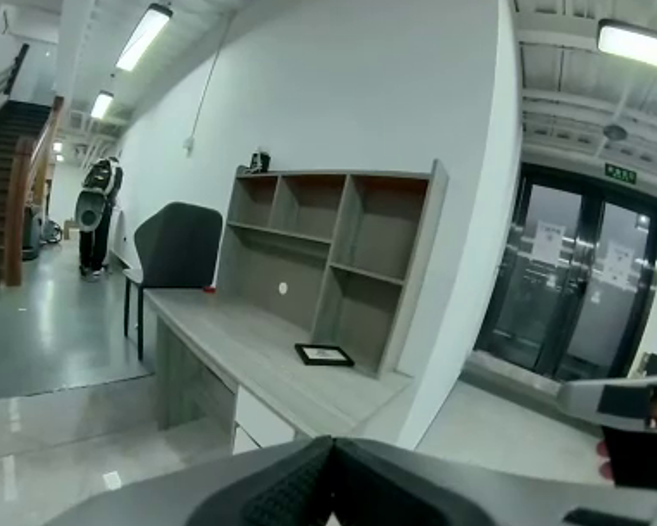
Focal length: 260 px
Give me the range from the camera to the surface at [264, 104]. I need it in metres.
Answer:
It's about 1.303 m away.
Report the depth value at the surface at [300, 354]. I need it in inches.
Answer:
That's 27.7 in.
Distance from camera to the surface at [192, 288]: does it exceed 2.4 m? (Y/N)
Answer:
N.
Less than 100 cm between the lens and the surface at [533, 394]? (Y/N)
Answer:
N.
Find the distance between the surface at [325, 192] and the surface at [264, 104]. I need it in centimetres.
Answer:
Close to 72.7 cm.
